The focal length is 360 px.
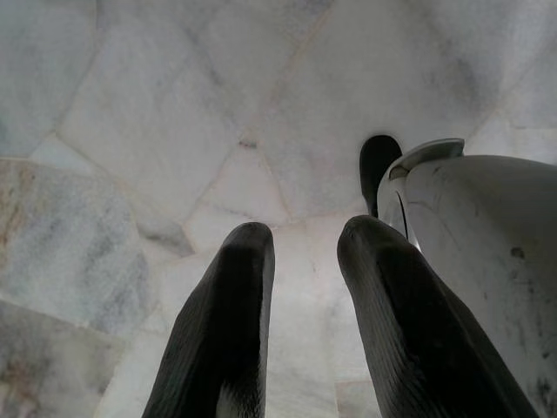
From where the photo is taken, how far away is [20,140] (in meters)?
0.717

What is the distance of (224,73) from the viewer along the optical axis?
2.060ft

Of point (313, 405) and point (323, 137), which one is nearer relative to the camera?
point (323, 137)

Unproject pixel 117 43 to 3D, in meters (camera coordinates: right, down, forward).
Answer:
(-0.300, -0.301, 0.648)

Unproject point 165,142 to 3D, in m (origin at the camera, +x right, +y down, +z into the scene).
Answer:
(-0.218, -0.124, 0.668)

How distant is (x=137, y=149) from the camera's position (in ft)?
2.229

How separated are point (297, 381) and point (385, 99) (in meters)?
0.563

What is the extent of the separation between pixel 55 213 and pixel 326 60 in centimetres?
61.9

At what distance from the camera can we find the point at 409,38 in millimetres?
579

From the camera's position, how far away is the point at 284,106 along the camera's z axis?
0.622 m

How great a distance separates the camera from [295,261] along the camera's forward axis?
671 millimetres

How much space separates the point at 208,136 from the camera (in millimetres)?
653

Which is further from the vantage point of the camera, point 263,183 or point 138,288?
point 138,288

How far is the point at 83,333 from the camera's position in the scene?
779mm

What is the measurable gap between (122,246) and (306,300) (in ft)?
1.271

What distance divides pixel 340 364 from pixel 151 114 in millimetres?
599

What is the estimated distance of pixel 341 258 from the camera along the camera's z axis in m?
0.097

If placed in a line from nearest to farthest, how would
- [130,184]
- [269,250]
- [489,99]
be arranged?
[269,250]
[489,99]
[130,184]

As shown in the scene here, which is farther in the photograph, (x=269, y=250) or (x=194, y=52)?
(x=194, y=52)

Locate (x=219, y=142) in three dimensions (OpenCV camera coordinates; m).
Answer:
(-0.114, -0.121, 0.651)

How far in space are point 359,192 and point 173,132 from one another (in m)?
0.357

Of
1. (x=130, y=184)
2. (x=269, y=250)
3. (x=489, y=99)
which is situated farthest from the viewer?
(x=130, y=184)

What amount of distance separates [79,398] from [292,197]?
27.01 inches
